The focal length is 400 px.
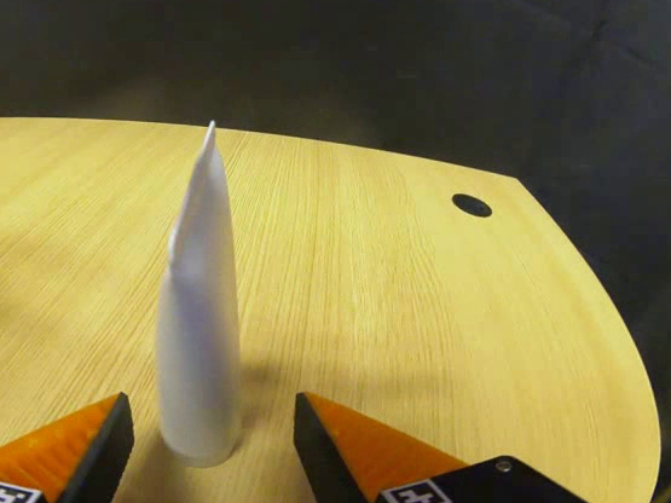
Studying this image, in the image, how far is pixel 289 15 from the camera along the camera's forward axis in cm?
36.7

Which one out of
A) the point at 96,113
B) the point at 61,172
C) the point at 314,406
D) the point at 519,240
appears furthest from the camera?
the point at 96,113

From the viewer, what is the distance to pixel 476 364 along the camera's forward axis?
25.0 cm

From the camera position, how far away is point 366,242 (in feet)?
1.103

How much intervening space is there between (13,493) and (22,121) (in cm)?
63.6

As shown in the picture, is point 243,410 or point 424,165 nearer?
point 243,410

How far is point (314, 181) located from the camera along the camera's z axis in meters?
0.406

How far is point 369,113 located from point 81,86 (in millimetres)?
404

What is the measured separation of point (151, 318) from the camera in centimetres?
21.8

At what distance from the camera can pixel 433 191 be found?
1.456 ft

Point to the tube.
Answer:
(200, 322)

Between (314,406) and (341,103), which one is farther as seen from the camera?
(341,103)

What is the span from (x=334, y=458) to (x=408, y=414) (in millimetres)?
117

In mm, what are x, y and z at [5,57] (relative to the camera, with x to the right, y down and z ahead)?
(-459, -340, 347)

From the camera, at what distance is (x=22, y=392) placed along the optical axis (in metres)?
0.147

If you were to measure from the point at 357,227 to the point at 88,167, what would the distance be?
294 mm

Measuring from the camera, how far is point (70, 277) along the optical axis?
223 millimetres

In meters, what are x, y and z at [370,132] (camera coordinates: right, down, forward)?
(0.054, -0.174, 0.493)
